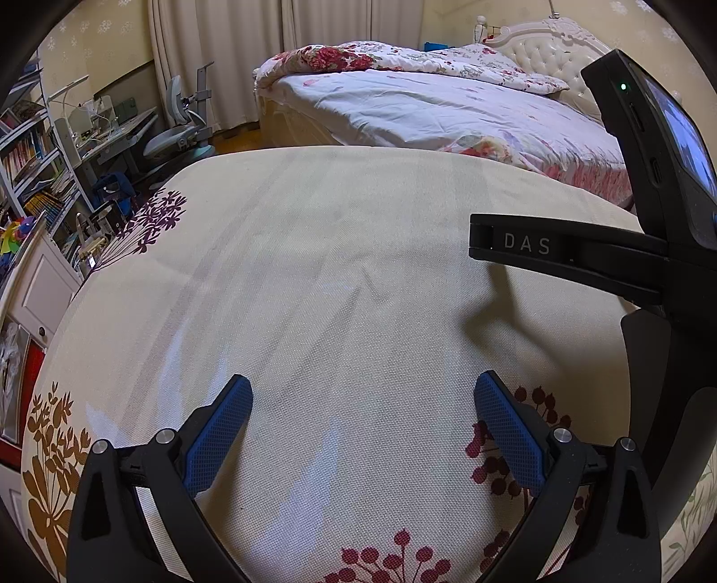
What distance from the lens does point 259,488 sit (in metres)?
0.08

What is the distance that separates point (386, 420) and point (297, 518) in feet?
0.18

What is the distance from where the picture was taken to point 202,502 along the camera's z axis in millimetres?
77

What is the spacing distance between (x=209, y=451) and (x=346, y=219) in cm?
15.1

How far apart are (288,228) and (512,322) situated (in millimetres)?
145

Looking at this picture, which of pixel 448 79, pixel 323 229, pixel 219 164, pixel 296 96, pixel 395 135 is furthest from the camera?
pixel 448 79

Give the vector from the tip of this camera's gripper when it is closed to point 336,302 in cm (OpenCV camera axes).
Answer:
(-1.3, -3.5, 0.5)

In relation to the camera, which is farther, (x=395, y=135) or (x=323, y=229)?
(x=395, y=135)

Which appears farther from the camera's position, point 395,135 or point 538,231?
point 395,135

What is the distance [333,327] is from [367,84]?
2.220ft

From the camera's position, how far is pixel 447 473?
0.288 feet

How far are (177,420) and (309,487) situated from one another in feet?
0.23

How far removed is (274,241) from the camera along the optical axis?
0.16m

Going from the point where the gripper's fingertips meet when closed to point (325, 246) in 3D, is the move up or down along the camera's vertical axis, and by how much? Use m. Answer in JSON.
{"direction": "up", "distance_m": 0.067}

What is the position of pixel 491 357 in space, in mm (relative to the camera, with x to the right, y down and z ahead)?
(60, 26, 116)

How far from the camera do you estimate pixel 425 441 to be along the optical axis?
9.6cm

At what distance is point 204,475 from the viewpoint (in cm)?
6.1

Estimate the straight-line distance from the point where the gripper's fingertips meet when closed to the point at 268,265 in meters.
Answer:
0.08

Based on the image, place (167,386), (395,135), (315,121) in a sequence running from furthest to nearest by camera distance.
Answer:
1. (315,121)
2. (395,135)
3. (167,386)

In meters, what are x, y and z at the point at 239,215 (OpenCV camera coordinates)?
(-0.091, -0.064, 0.183)

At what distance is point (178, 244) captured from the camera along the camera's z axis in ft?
0.55

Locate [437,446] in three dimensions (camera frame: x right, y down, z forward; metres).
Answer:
(0.029, 0.057, 0.095)

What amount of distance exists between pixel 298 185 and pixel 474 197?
139 mm

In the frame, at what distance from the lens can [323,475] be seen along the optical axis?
89 millimetres

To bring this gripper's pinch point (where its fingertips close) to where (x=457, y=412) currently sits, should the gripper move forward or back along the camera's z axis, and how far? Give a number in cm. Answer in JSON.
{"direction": "back", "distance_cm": 2.8}

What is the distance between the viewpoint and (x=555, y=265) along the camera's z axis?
0.259 ft

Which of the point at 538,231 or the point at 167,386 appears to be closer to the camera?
the point at 538,231
